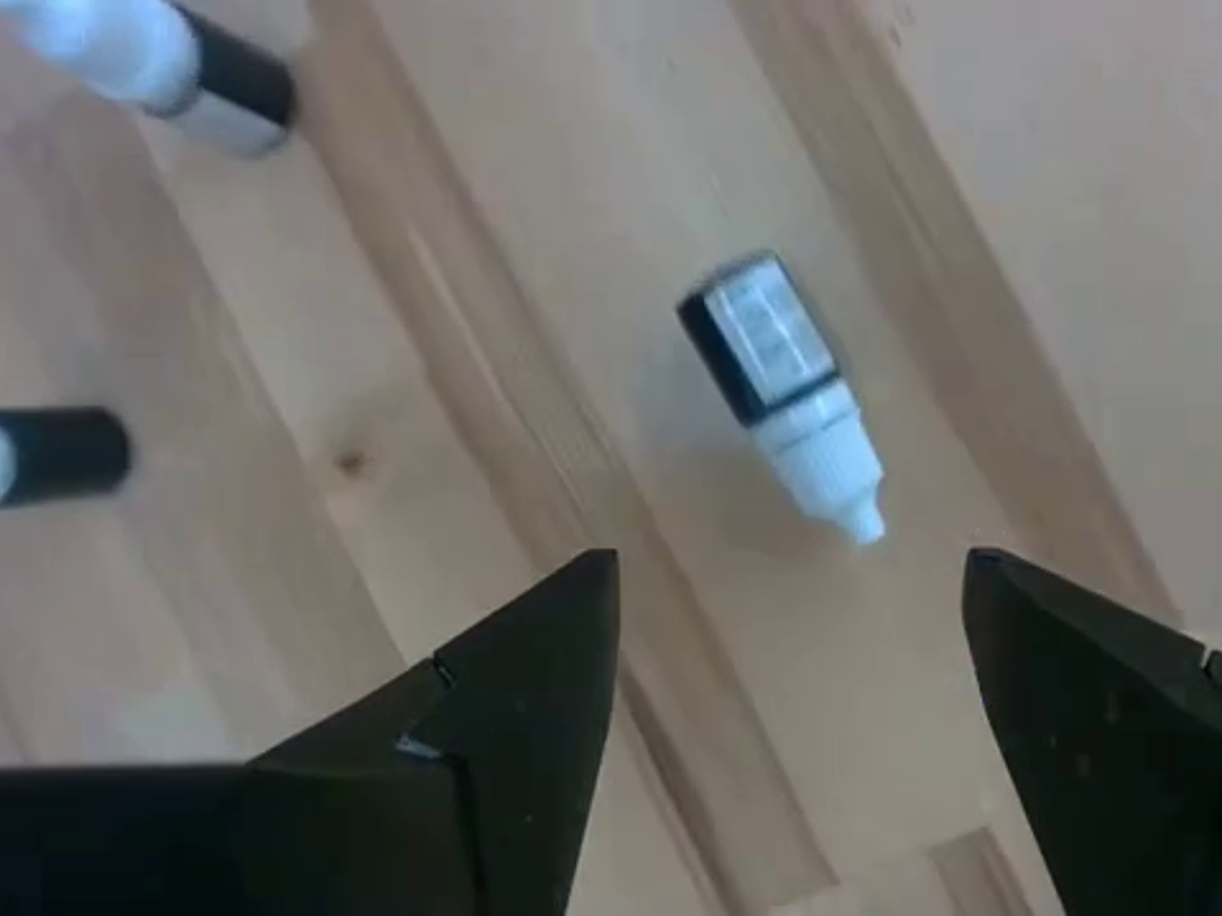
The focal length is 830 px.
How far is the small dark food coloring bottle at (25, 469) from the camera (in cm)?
15.0
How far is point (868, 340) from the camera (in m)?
0.142
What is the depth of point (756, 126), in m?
0.142
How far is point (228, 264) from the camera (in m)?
0.162
